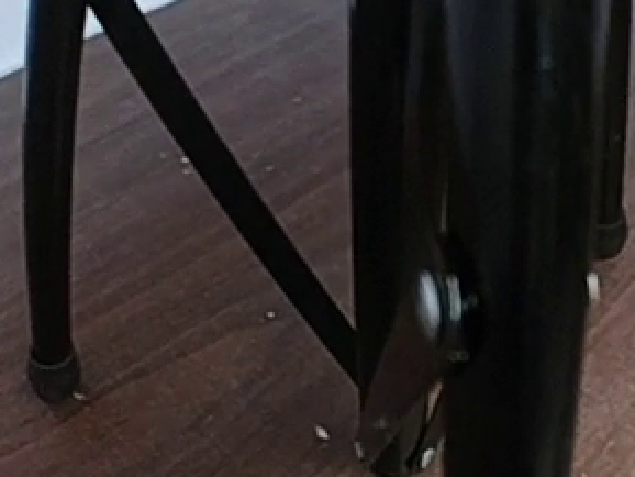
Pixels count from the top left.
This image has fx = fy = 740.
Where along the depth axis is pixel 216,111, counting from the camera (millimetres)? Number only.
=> 366
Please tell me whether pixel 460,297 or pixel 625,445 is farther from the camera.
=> pixel 625,445
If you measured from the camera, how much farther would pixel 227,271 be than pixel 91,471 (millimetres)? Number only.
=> 61
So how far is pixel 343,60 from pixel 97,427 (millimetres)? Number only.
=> 242
